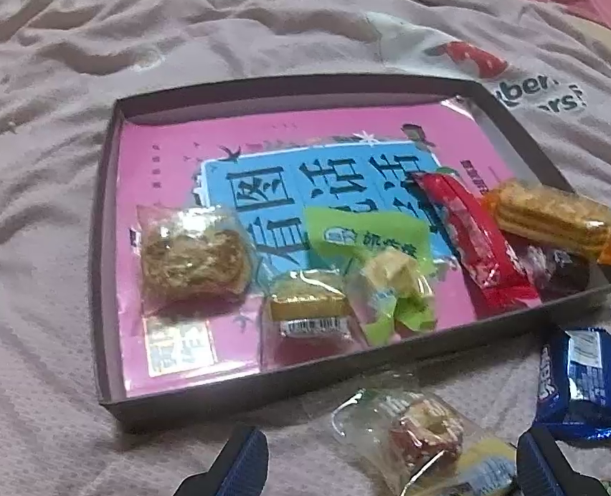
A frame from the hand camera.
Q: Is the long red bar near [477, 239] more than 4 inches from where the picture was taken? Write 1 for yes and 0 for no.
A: 1
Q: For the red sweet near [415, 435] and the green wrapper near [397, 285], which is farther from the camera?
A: green wrapper
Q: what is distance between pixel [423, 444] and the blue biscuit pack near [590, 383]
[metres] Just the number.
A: 0.110
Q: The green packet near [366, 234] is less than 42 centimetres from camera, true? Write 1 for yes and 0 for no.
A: 1
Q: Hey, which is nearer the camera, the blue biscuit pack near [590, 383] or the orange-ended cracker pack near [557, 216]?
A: blue biscuit pack
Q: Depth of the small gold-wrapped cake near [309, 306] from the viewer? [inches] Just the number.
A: 7.7
